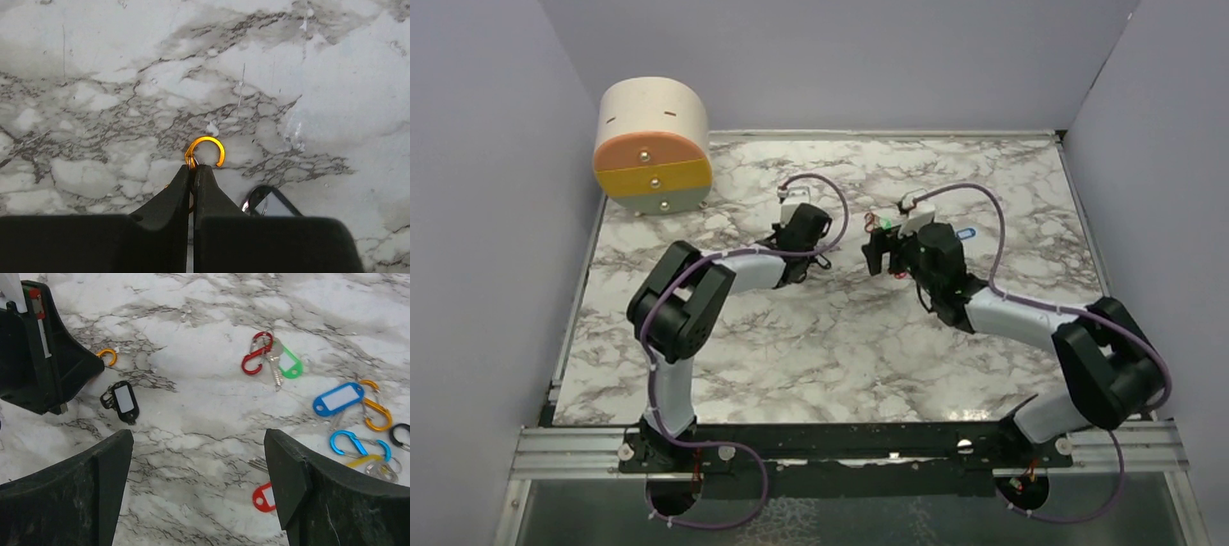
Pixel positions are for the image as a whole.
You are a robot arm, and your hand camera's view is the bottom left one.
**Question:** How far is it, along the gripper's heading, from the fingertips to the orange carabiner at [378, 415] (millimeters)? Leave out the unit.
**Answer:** 66

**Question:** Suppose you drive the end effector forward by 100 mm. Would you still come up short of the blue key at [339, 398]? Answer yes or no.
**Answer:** no

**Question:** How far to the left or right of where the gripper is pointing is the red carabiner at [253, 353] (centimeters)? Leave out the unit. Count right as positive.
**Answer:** 5.4

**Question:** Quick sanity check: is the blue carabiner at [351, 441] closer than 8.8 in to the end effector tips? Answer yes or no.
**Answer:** yes

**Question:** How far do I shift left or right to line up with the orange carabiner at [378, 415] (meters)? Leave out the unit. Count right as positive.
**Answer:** 0.164

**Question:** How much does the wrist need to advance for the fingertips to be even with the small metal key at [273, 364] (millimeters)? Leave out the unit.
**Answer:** 125

